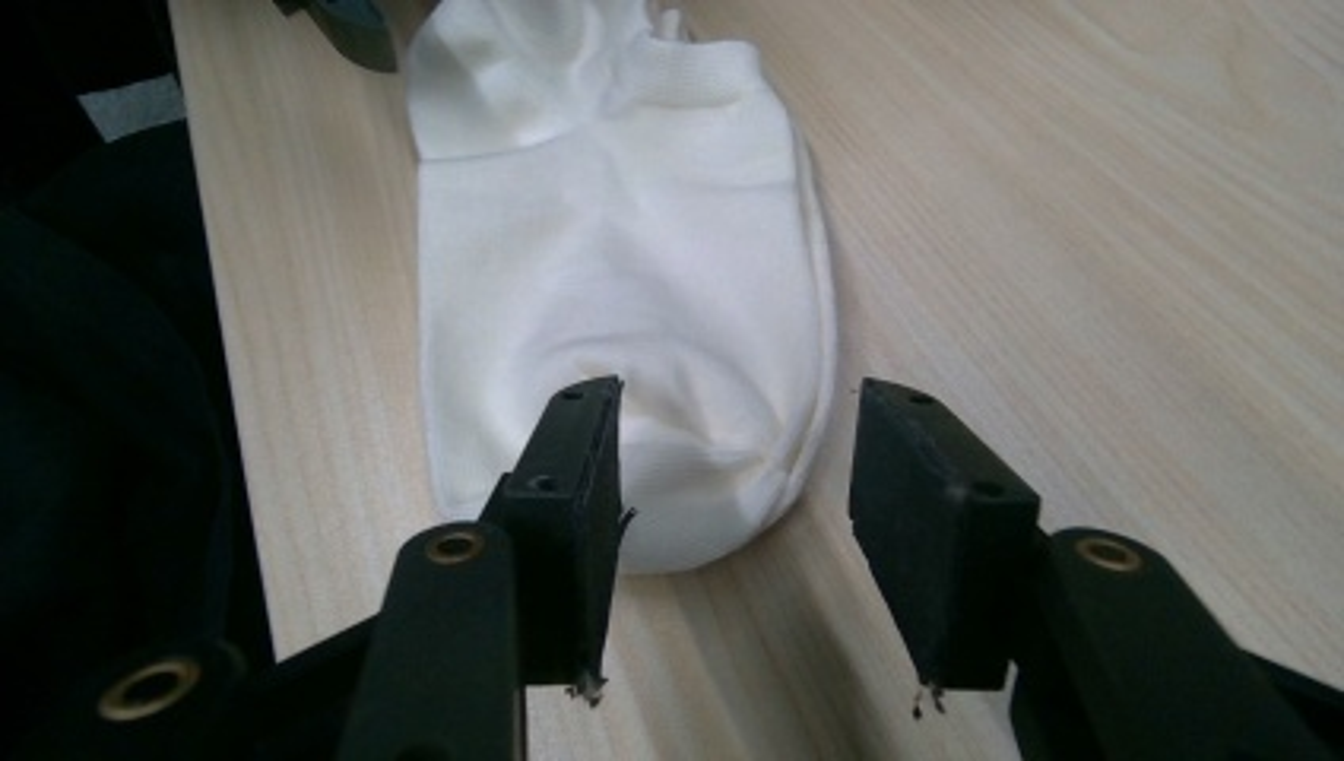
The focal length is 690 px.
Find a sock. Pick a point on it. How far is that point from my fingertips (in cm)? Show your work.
Where the fingertips would meet: at (725, 420), depth: about 11.2 cm
Sock: at (619, 271), depth: about 14.4 cm
Ahead = object depth - fingertip depth = 14.4 - 11.2 = 3.2 cm
Right of the fingertips: about -2.0 cm
Down from the fingertips: about -2.9 cm
Distance = sqrt(ahead^2 + right^2 + down^2) = sqrt(3.2^2 + (-2.0)^2 + (-2.9)^2) = 4.8 cm
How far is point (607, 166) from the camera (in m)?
0.161
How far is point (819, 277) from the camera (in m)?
0.138
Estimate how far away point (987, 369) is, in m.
0.135
